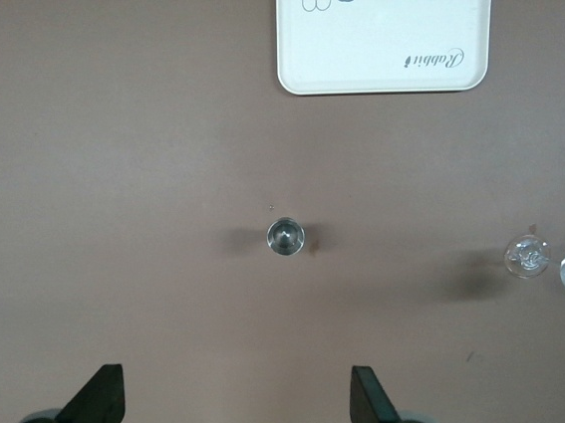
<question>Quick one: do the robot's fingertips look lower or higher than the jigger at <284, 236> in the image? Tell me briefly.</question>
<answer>The robot's fingertips are lower in the image.</answer>
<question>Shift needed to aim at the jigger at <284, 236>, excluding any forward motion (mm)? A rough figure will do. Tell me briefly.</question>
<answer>Move 44 mm to the right and 36 mm up to align with the jigger at <284, 236>.</answer>
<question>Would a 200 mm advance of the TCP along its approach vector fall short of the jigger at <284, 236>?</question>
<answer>yes</answer>
